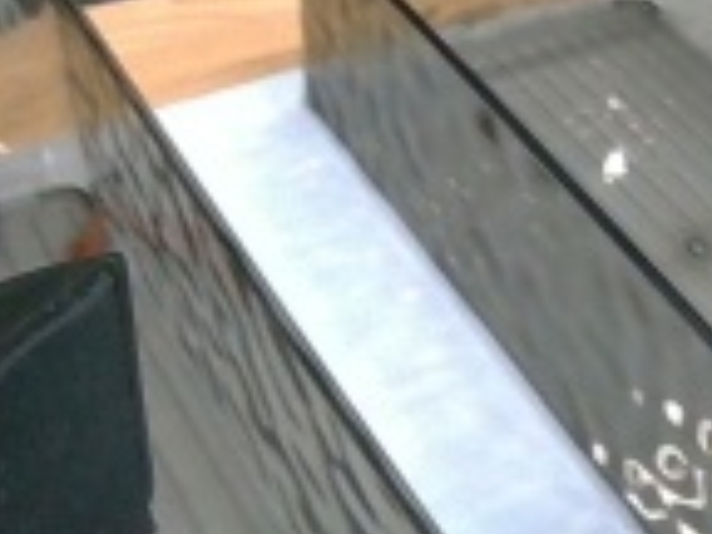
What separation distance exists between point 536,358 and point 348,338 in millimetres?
54

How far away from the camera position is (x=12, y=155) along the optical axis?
330 millimetres

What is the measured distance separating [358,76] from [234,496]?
0.130m

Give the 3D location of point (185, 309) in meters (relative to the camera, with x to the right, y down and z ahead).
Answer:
(-0.041, 0.010, 0.282)

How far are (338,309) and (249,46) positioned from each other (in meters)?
0.163

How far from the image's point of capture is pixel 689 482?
0.756 ft

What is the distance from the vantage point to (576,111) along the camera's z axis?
0.373m

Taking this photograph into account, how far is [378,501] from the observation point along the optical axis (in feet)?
0.626

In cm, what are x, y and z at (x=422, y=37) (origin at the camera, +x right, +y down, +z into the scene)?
(1.8, -5.9, 27.6)

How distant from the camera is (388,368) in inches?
11.70

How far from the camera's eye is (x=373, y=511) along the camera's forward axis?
19.7cm

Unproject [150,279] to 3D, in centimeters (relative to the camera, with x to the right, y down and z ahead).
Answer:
(-5.3, 0.3, 30.8)

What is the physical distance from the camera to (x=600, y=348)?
0.247 meters

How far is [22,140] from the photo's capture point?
328 millimetres

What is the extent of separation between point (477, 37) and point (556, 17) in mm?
36

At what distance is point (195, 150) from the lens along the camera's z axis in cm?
36.0

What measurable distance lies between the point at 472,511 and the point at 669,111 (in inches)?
7.05
